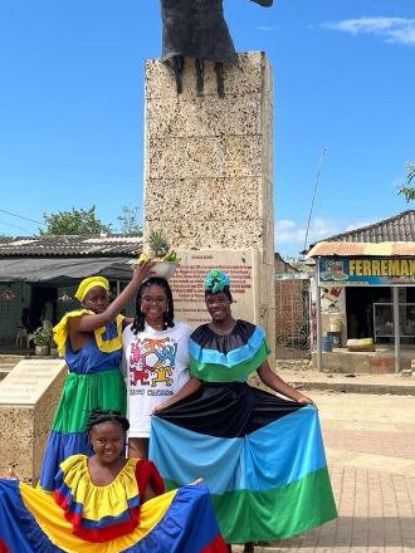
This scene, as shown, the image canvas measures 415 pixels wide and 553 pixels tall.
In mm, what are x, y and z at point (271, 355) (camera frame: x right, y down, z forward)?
(434, 532, 5592)

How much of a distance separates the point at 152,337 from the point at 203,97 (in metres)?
2.14

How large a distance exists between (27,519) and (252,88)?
11.7ft

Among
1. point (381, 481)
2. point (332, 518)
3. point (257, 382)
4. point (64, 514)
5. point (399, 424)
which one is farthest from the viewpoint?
point (399, 424)

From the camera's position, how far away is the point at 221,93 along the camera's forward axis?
237 inches

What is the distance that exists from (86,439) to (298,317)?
19.2 metres

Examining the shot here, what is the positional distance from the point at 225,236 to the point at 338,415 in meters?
7.35

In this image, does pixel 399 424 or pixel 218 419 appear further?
pixel 399 424

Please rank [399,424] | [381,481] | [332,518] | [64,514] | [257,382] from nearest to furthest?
[64,514], [332,518], [257,382], [381,481], [399,424]

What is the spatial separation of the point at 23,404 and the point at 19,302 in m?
17.8

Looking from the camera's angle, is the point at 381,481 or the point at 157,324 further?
the point at 381,481

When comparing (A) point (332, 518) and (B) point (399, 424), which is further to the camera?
(B) point (399, 424)

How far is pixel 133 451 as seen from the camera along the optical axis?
16.0 ft

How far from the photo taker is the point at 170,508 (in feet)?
11.7

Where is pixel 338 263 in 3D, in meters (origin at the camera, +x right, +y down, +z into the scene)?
(2.85, -0.30, 17.50)

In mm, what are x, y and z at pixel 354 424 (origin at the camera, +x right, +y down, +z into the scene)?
(2067, 2066, 11668)

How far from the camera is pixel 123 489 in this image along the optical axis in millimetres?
3731

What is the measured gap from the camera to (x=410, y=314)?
19.5 metres

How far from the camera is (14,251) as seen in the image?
2355cm

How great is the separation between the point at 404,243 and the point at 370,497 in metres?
12.7

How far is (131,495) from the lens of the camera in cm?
370

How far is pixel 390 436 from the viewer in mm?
10489

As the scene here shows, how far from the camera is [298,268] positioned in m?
23.3
